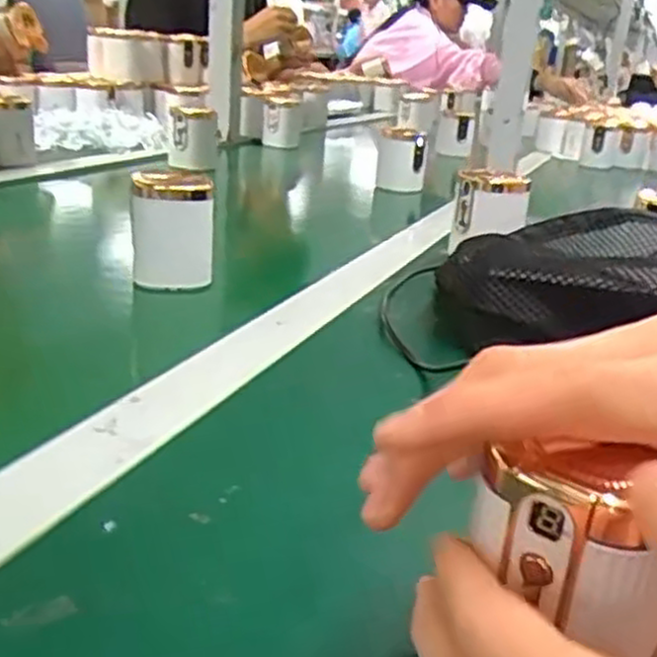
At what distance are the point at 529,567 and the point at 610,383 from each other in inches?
2.00

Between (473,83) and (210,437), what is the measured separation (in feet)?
7.17

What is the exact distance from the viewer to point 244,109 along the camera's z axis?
1.26 meters

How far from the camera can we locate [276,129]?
3.984ft

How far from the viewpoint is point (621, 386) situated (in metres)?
0.19

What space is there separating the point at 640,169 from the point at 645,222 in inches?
32.37

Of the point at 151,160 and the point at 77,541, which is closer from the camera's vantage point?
the point at 77,541

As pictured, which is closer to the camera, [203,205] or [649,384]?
[649,384]

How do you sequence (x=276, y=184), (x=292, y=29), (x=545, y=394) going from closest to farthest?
(x=545, y=394) → (x=276, y=184) → (x=292, y=29)

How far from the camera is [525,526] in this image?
0.640 feet

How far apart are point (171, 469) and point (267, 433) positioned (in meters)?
0.05

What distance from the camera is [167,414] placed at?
368 mm

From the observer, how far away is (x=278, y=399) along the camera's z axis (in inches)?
15.21

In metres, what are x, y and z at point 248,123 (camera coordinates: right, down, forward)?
(-0.129, -0.331, 1.277)

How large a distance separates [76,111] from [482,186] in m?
0.69

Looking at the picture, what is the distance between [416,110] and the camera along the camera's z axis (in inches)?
61.80

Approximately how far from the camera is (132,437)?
1.120 ft

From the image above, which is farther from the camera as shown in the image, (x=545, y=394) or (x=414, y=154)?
(x=414, y=154)

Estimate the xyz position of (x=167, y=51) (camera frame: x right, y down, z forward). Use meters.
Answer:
(-0.256, -0.440, 1.257)

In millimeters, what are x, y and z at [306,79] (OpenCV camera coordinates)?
(-51, -588, 1855)

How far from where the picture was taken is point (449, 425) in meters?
0.19

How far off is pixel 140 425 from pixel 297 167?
0.92 meters

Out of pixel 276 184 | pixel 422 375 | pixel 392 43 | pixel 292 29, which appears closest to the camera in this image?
pixel 422 375
